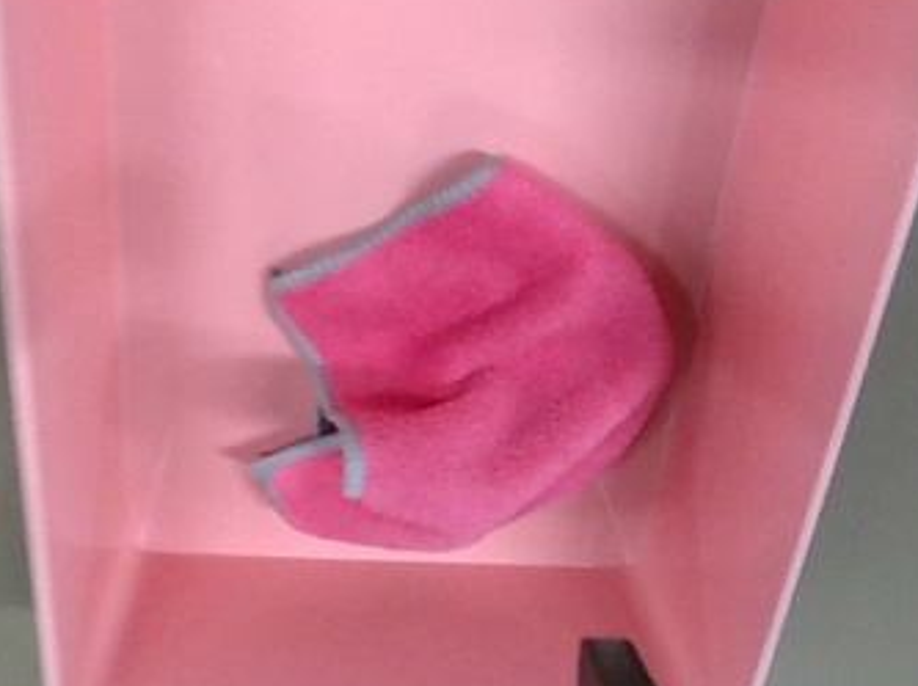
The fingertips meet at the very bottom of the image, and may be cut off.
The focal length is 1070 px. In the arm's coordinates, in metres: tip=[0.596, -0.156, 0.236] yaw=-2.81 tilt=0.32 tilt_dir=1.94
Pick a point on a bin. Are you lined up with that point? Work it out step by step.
Bin: at (847, 271)
Going straight down, the gripper lands at: (298, 160)
Gap right in the picture ≈ 0.163 m
Gap up in the picture ≈ -0.010 m
Picture right, in the arm's axes = (cos(yaw), sin(yaw)) = (cos(-2.81), sin(-2.81)) = (-0.946, -0.326)
Picture up, in the arm's axes = (-sin(yaw), cos(yaw)) = (0.326, -0.946)
Move = gap right × picture right + gap up × picture up = 0.163 × (-0.946, -0.326) + (-0.010) × (0.326, -0.946) = (-0.157, -0.044) m
Target = tip + move = (0.596, -0.156) + (-0.157, -0.044) = (0.439, -0.200) m
Distance to move = √((-0.157)² + (-0.044)²) = 0.163 m
Lined up (within 0.02 m)? 0.163 ≥ 0.02, so no
